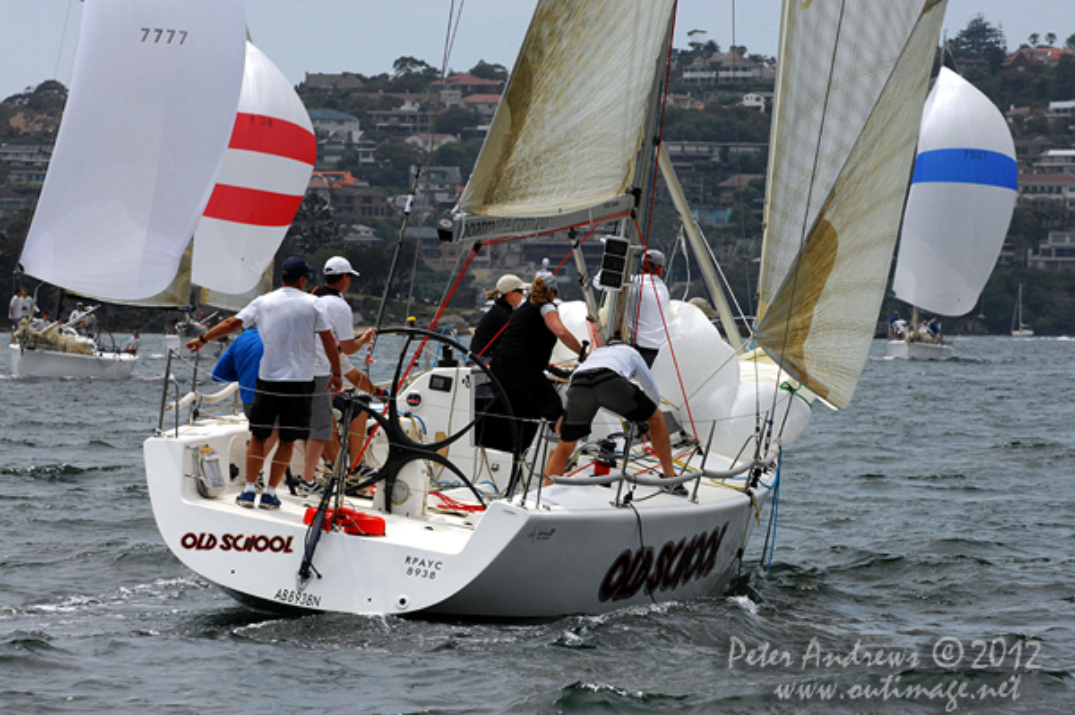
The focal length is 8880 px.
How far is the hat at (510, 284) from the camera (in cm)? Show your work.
Edges: (495, 289), (529, 286)
Actual size: about 26.1 cm
Apparent size = sqrt((529 - 495)^2 + (289 - 286)^2) = 34 px
Distance = focal length * actual size / apparent size = 8880 * 26.1 / 34 = 6816.7 cm
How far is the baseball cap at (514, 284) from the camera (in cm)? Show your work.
Edges: (495, 289), (529, 286)
Actual size: about 26.1 cm
Apparent size = sqrt((529 - 495)^2 + (289 - 286)^2) = 34 px
Distance = focal length * actual size / apparent size = 8880 * 26.1 / 34 = 6816.7 cm
